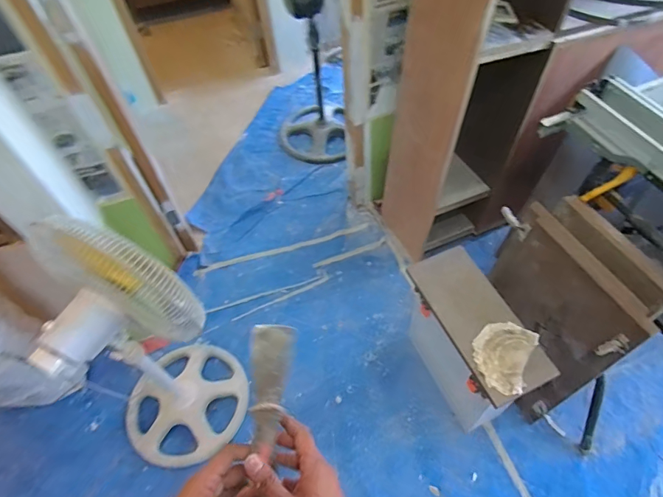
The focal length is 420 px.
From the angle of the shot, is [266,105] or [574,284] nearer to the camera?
[574,284]

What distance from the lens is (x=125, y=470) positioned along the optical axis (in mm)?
1426

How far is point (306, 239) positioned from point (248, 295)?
0.376m

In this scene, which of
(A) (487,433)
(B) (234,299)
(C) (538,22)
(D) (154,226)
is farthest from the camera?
(B) (234,299)

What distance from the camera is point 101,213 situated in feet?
4.782

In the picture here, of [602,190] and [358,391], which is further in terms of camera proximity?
[358,391]

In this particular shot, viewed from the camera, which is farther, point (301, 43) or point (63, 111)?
point (301, 43)

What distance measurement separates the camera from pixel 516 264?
50.91 inches

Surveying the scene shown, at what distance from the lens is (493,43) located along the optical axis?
108.3 centimetres

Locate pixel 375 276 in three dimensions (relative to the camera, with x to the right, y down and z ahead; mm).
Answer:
(191, 123, 1820)

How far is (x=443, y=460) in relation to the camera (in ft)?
4.561

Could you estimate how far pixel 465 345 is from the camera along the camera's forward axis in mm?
1158

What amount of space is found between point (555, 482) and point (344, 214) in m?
1.317

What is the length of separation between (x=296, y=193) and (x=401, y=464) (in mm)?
1316

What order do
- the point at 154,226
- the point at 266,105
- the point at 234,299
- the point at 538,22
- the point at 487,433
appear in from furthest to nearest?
the point at 266,105 > the point at 234,299 > the point at 154,226 > the point at 487,433 > the point at 538,22

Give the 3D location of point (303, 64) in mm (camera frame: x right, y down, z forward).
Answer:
(-178, -1194, 2746)

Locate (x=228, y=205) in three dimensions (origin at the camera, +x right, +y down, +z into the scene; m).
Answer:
(-0.512, -0.215, 2.133)

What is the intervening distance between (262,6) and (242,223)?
135.4cm

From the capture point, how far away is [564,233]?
1098 millimetres

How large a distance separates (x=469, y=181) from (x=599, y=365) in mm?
767

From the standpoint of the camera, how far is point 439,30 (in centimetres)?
118.3

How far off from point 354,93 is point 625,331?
1.126 m

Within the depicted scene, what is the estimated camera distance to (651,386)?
4.743ft
